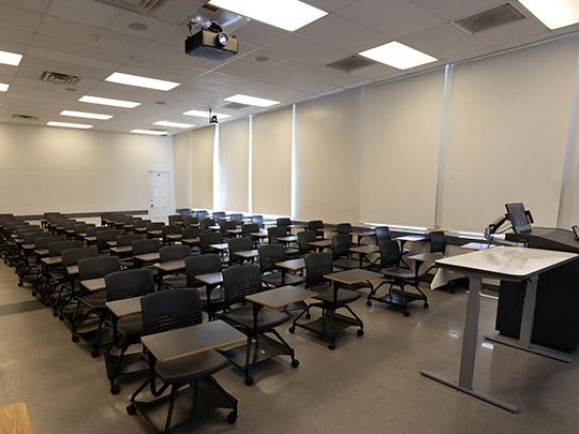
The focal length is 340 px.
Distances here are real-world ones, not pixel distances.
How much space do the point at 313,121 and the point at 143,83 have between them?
387 centimetres

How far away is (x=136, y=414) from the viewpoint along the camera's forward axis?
258 cm

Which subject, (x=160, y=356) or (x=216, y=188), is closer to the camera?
(x=160, y=356)

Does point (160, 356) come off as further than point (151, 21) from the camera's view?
No

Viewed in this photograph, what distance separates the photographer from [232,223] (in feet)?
26.5

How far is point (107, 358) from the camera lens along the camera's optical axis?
9.86 ft

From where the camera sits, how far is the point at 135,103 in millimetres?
7959

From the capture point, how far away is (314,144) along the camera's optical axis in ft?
27.0

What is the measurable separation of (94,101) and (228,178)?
443 cm

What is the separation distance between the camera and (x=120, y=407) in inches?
104

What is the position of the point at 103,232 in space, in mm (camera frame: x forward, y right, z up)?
(6535, -3722, -300)

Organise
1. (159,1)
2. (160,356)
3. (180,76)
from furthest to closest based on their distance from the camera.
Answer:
(180,76), (159,1), (160,356)

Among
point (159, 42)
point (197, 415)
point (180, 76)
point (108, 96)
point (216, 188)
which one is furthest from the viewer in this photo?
point (216, 188)

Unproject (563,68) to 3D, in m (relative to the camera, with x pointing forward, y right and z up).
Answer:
(4.99, 3.85, 2.10)

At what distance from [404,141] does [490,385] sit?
471cm

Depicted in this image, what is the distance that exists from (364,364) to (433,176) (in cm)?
418

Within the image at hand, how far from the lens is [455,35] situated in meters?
4.68

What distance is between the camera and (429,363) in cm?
346

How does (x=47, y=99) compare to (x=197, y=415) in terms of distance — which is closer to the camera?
(x=197, y=415)

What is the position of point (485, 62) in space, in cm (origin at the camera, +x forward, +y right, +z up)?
(570, 318, 252)

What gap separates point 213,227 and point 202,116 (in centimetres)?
341

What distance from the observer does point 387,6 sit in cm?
384

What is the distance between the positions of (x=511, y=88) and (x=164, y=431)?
6.39 m
